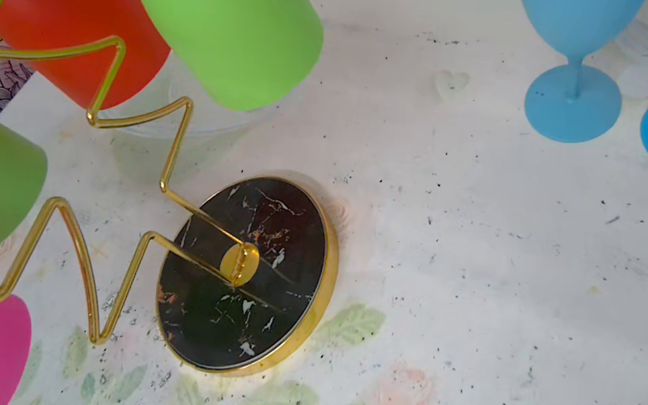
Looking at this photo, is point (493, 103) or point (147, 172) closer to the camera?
point (493, 103)

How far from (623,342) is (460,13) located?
12.54 inches

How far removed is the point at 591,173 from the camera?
1.026 ft

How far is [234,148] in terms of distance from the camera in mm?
476

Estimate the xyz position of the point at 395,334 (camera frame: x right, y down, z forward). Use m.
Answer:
(0.054, 0.090, 0.327)

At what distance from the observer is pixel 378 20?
0.477m

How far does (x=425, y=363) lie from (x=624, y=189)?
0.186 meters

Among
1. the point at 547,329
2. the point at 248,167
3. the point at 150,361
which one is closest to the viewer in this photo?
the point at 547,329

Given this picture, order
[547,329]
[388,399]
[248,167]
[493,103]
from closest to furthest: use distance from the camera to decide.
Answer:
1. [547,329]
2. [388,399]
3. [493,103]
4. [248,167]

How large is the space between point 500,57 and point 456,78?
0.147ft

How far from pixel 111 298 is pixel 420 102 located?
1.076 feet

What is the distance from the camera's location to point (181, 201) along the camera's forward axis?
32.3cm

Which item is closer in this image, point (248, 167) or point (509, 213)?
point (509, 213)

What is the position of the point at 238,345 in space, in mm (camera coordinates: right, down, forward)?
(-59, 99, 354)

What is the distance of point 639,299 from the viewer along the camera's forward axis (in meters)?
0.267

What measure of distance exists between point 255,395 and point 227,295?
73 mm

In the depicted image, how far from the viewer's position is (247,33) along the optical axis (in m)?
0.237

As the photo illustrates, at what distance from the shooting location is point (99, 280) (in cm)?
47.2

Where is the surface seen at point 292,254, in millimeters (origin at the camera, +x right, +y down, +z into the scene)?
(-22, 39, 368)

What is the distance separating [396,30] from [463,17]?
7.0 cm

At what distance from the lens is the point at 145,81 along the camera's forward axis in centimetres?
32.1

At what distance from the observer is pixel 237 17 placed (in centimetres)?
23.1

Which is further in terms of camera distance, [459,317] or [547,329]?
[459,317]
